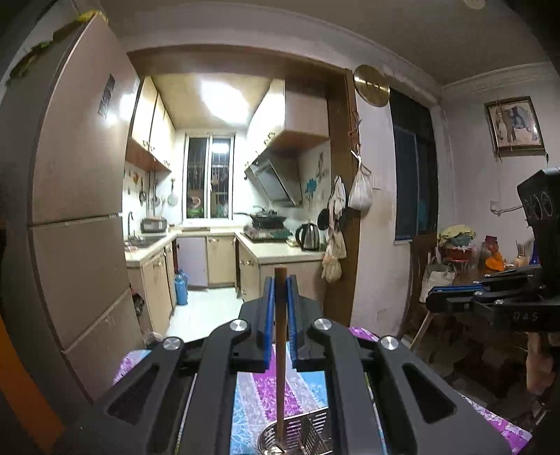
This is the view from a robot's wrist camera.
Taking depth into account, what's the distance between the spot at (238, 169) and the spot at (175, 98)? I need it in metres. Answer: 1.55 m
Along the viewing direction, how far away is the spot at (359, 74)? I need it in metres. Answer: 1.16 m
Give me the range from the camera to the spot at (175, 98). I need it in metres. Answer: 1.81 m
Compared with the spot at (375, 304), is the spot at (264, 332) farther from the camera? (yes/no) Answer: no
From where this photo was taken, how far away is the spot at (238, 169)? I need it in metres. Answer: 3.19 m
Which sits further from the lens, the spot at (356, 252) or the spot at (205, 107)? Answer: the spot at (205, 107)
